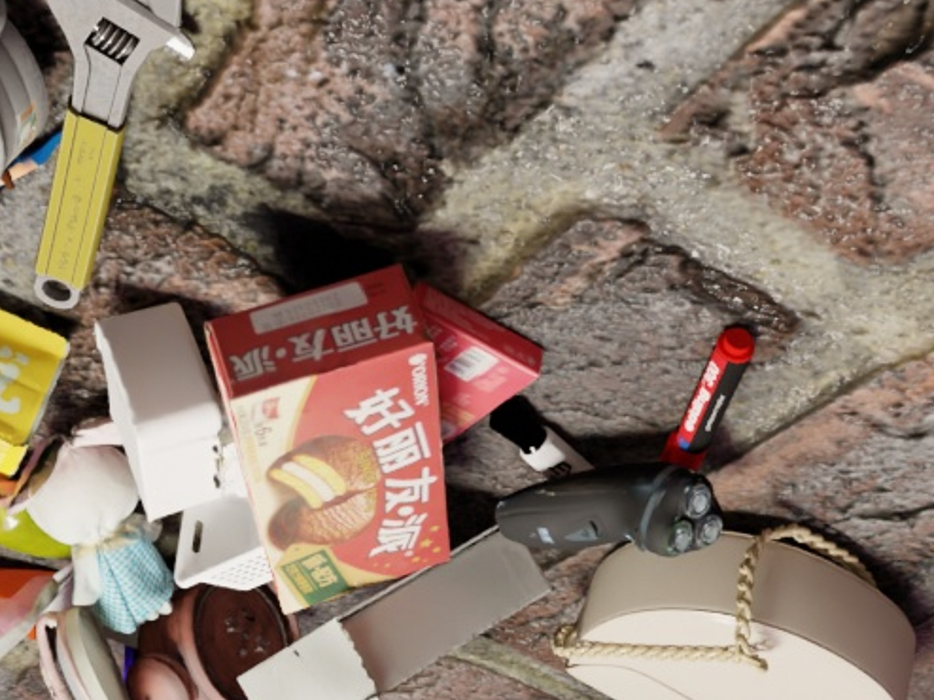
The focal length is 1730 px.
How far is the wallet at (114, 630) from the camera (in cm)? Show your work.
Edges: (37, 621), (166, 615)
Actual size ~ 10.1 cm
Apparent size = sqrt((166 - 37)**2 + (621 - 615)**2) = 129 px
Depth = focal length * actual size / apparent size = 1730 * 10.1 / 129 = 135.4 cm
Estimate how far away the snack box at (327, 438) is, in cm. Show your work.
Edges: (300, 293), (386, 579)
Actual size ~ 17.3 cm
Apparent size = sqrt((386 - 300)**2 + (579 - 293)**2) = 299 px
Depth = focal length * actual size / apparent size = 1730 * 17.3 / 299 = 100.1 cm
